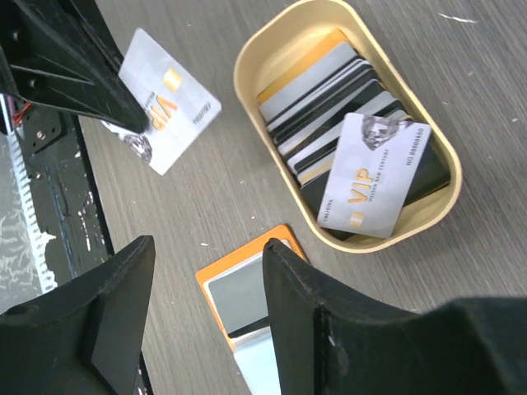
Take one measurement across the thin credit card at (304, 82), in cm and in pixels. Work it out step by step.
True size ~ 8.3 cm
Opposite edges: (262, 114), (351, 47)
Size in the image = sqrt((351 - 262)**2 + (114 - 47)**2) = 111 px
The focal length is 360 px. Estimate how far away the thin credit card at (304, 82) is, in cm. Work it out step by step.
Depth = focal length * true size / size in the image = 360 * 8.3 / 111 = 26.9 cm
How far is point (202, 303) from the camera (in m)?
0.348
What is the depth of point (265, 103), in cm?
30.1
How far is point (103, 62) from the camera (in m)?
0.187
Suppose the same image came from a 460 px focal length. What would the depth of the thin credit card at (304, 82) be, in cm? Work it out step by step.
Depth = focal length * true size / size in the image = 460 * 8.3 / 111 = 34.4 cm
